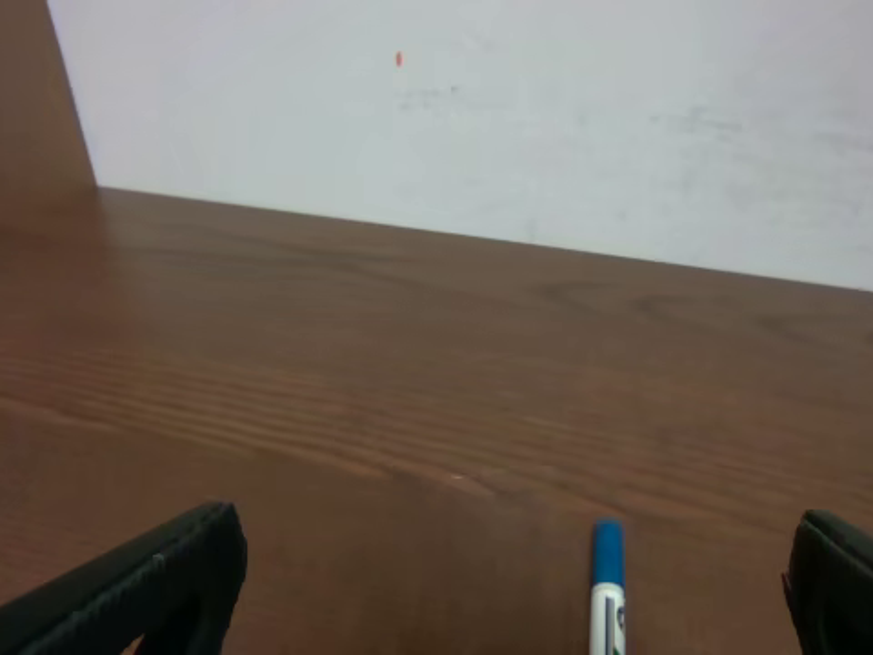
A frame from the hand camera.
What move do the gripper fingers need, in their own frame, to reach the blue marker located at (x=608, y=584), in inches? A rough figure will do.

right by 2, down by 6, forward by 5

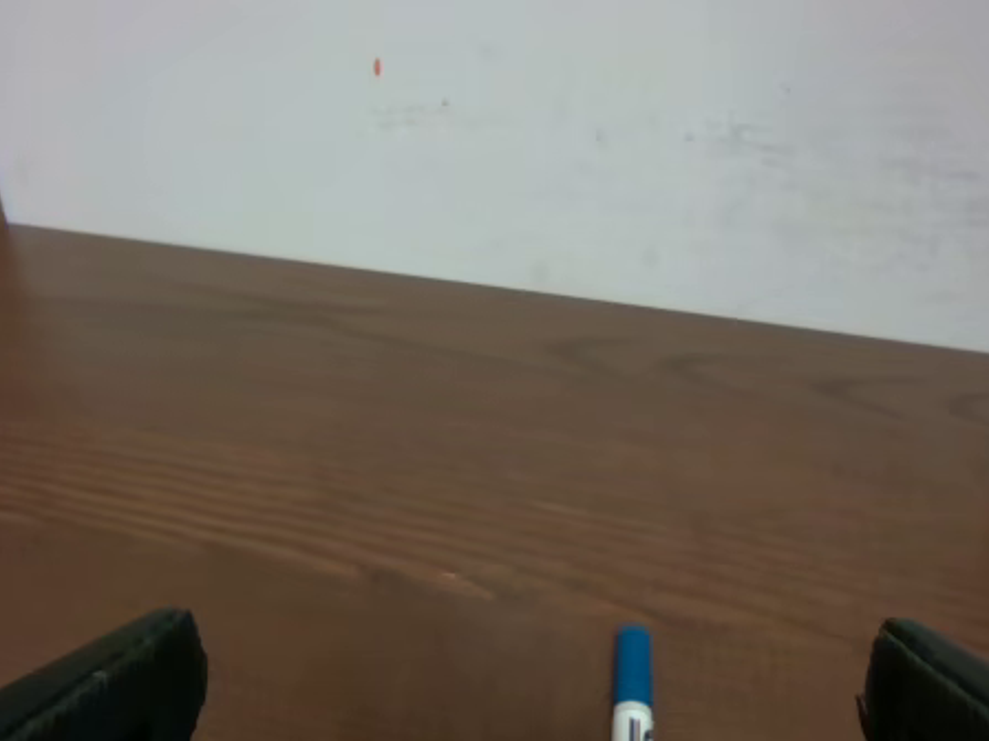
What move do the gripper fingers need, in their own frame, to reach the blue marker located at (x=630, y=739), in inches? A rough figure will do.

right by 1, down by 6, forward by 4

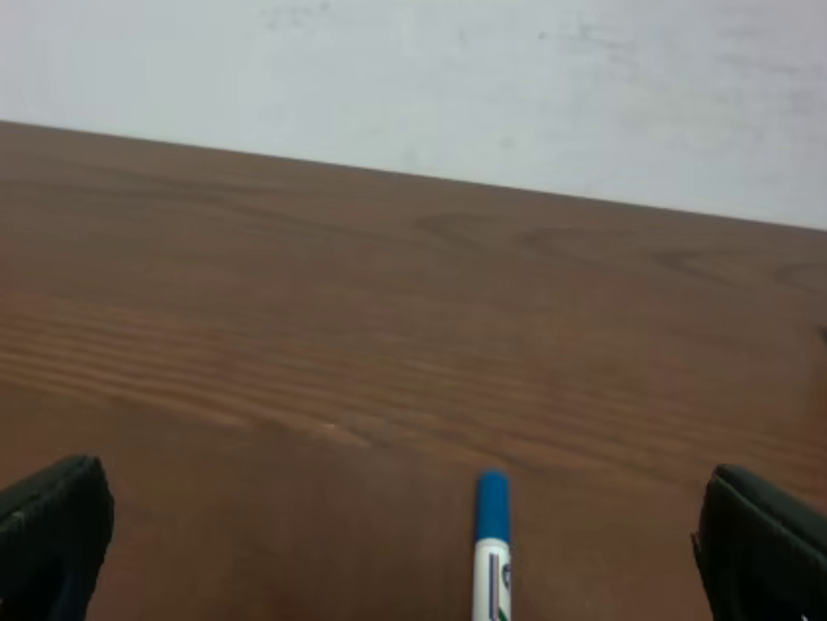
What move do the gripper fingers need, in their own frame, to reach the blue marker located at (x=496, y=504), in inches? A rough figure will do.

right by 2, down by 6, forward by 5

